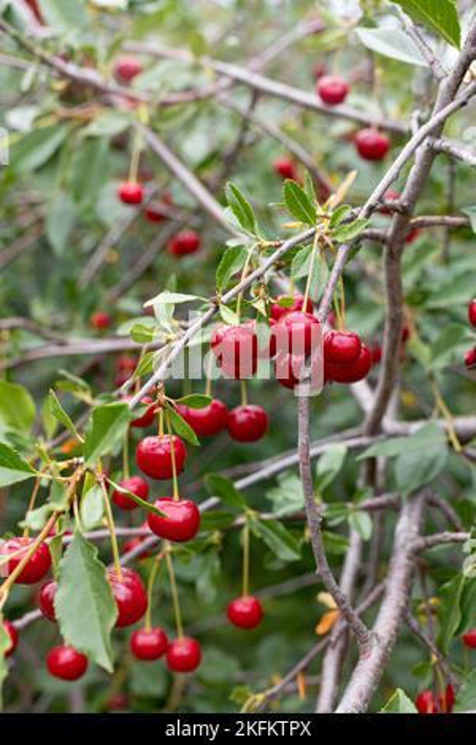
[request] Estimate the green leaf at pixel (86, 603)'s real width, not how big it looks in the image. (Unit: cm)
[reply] 2 cm
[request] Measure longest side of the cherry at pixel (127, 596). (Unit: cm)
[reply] 2 cm
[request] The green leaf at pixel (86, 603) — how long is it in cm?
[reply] 4 cm
